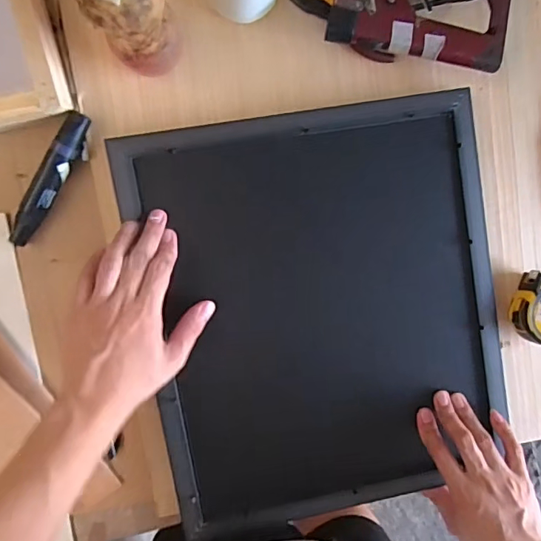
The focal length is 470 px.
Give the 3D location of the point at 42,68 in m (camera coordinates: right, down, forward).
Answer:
(-0.192, -0.171, 0.413)

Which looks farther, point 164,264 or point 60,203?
point 60,203

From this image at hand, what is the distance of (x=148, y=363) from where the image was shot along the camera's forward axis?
1.309 feet

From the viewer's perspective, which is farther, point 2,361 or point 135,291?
point 2,361

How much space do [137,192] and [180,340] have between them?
141mm

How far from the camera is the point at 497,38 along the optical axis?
413mm

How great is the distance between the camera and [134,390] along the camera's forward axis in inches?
15.57

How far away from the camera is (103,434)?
0.384 m

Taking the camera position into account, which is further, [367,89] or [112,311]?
[367,89]

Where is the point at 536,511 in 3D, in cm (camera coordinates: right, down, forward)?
(25.1, 22.7, 42.4)

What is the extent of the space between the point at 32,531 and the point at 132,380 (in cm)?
11.6

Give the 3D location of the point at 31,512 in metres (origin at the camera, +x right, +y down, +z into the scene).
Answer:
(-0.164, 0.167, 0.340)

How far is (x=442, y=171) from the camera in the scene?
455 millimetres

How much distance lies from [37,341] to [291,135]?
320 millimetres

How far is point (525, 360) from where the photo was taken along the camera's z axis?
19.18 inches

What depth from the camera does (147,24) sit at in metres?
0.330

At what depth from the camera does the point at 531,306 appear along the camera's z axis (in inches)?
17.47

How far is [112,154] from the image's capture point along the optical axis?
1.425 feet

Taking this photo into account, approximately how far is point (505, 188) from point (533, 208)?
0.127 feet

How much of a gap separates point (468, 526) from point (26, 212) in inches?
19.81

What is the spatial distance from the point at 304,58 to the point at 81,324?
1.037ft
